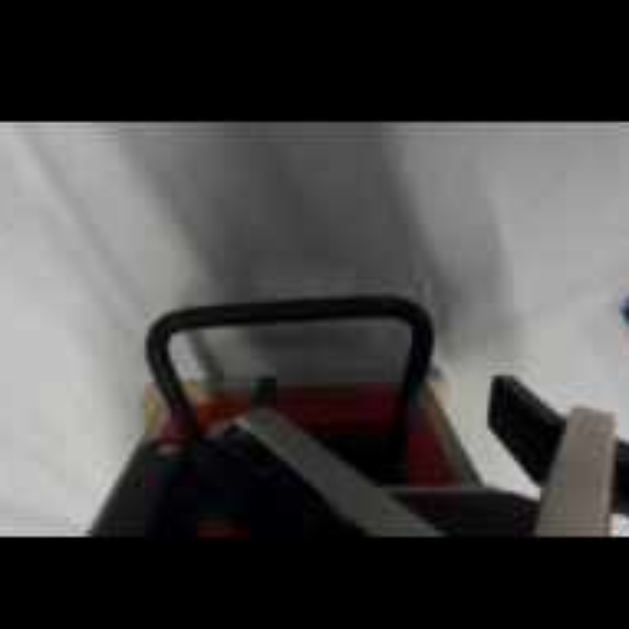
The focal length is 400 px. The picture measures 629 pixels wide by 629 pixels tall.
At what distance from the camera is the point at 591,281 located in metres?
0.193

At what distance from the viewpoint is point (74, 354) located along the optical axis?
0.192 metres

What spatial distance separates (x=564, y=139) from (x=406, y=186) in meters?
0.066

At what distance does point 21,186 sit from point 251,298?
105 millimetres

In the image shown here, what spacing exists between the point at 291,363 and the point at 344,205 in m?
0.080

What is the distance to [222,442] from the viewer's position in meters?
0.105

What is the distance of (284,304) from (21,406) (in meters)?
0.165

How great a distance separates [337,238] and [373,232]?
0.016 metres

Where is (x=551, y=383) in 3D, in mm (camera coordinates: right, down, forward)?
(125, 37, 212)

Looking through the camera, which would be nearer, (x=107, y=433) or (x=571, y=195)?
(x=571, y=195)

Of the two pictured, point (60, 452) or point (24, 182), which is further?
point (60, 452)

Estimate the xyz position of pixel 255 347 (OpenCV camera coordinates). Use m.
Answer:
(-0.029, 0.016, 0.195)

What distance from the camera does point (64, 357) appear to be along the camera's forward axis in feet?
0.630

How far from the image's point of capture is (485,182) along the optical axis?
17.5 centimetres

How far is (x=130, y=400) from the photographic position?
202mm

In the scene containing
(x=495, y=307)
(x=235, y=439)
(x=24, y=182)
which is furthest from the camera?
(x=495, y=307)

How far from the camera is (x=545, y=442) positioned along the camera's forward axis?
117 millimetres

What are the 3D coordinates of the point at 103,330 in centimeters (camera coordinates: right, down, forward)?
(-10.1, 0.8, 18.8)

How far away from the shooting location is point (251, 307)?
0.132m

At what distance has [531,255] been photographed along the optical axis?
0.615 feet

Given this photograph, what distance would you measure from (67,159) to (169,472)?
140mm

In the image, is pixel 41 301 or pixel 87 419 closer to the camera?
pixel 41 301

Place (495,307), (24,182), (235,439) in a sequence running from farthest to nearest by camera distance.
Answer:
(495,307), (24,182), (235,439)
